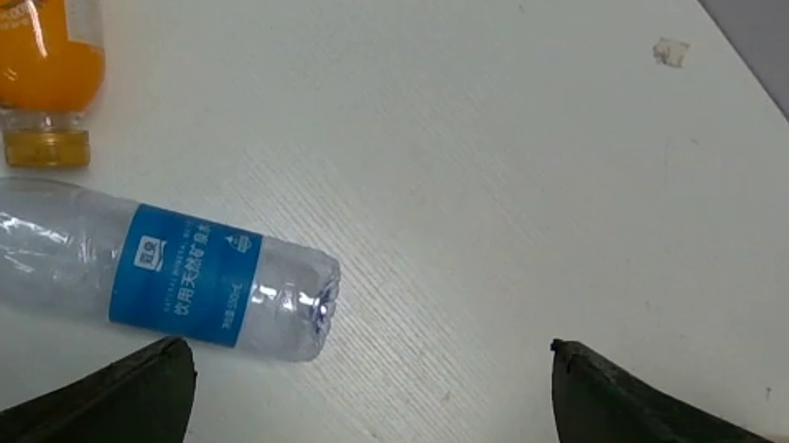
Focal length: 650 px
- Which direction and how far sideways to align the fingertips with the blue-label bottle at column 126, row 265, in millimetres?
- 122 mm left
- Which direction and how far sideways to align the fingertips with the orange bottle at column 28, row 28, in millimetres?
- 167 mm left
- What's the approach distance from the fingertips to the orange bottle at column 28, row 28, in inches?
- 7.8 in
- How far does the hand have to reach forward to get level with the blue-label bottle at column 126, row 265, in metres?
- 0.116 m
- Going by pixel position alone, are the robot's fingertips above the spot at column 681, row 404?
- yes
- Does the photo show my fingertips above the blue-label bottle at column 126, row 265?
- no
